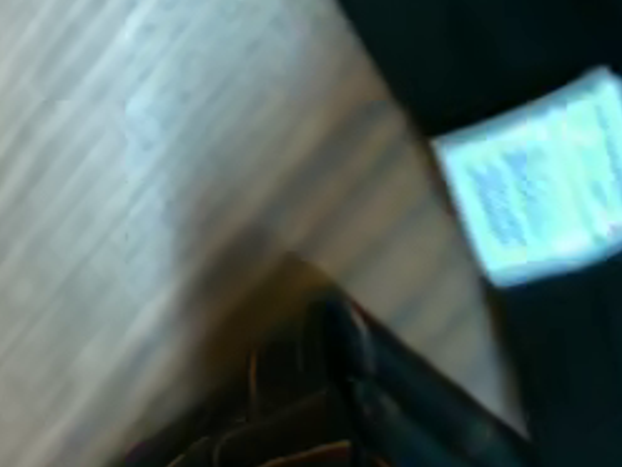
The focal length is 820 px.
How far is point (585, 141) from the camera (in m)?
0.137
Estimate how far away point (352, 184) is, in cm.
15.0
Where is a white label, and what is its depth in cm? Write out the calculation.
Position in the image: (545, 169)
Edges: (524, 105), (588, 264)
Size in pixels = sqrt((588 - 524)**2 + (264 - 105)**2) = 171 px
True size ~ 3.0 cm
Depth = focal length * true size / size in pixels = 820 * 3.0 / 171 = 14.4 cm
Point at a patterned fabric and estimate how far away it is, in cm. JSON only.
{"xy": [422, 458], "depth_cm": 15.4}
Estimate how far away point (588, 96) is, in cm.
13.6
